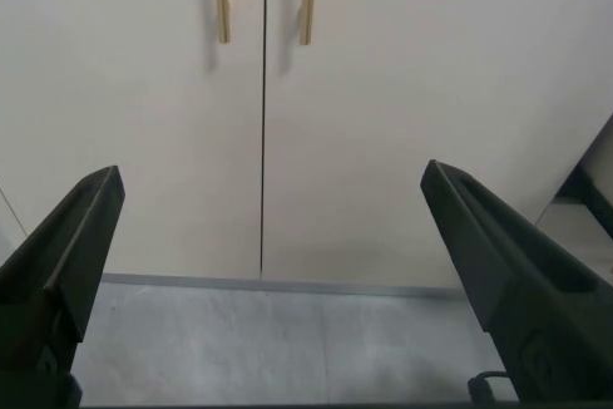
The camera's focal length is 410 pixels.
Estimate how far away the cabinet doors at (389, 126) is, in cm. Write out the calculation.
Actual size ≈ 38.7 cm
Endpoints: (266, 126), (602, 126)
Size in pixels = 602 − 266 = 336 px
Distance = focal length × actual size ÷ size in pixels = 410 × 38.7 ÷ 336 = 47.2 cm
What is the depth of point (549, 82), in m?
0.435
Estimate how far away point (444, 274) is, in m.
0.672
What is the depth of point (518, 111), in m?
0.460
